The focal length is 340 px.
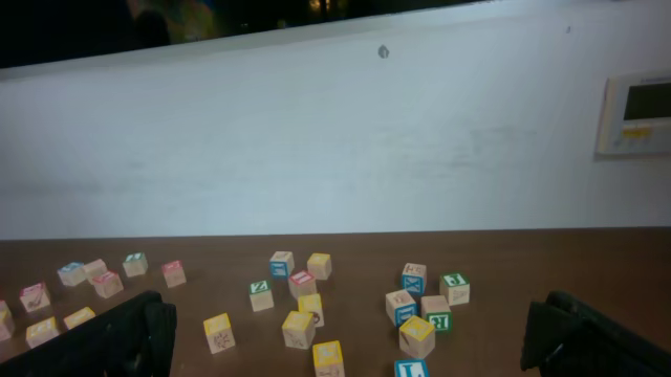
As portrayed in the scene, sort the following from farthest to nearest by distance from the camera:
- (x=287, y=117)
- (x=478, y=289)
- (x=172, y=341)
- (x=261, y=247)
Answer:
1. (x=261, y=247)
2. (x=287, y=117)
3. (x=478, y=289)
4. (x=172, y=341)

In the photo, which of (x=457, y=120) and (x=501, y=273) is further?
(x=457, y=120)

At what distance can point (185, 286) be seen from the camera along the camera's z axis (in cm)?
58.3

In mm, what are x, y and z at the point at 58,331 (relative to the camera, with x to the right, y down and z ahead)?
(-393, 207, 483)

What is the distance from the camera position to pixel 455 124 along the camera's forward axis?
590 millimetres

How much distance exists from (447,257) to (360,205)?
189 mm

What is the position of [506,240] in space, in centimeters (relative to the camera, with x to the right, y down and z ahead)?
(31.4, 9.5, 61.0)

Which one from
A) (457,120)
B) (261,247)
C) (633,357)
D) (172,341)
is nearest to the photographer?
(633,357)

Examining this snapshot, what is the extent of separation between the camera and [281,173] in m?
0.679

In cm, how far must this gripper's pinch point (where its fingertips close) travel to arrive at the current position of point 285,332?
36.3

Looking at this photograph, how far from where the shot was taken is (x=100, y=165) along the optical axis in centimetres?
73.9

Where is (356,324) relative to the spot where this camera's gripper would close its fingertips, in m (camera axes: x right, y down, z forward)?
(0.033, 0.148, 0.361)

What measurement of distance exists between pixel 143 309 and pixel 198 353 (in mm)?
421

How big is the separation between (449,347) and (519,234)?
1.054 ft

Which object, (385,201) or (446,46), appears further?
(385,201)

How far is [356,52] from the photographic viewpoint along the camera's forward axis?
575 millimetres

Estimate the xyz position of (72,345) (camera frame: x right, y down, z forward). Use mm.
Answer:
(-47, 29, 62)

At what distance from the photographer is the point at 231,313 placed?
1.646 ft

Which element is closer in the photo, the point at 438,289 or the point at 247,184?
the point at 438,289

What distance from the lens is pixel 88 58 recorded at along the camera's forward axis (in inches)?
25.81

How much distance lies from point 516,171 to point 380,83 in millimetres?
288

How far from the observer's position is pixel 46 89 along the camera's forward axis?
0.693 meters

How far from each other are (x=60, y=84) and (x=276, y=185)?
48.6cm

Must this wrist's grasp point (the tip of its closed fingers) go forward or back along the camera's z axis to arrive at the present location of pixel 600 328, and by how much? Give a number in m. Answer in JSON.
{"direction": "back", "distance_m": 0.026}

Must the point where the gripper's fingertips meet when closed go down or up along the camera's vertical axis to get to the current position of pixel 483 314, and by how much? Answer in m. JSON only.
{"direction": "down", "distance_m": 0.133}

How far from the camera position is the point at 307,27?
1.882 feet

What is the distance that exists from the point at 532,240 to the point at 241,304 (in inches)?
19.99
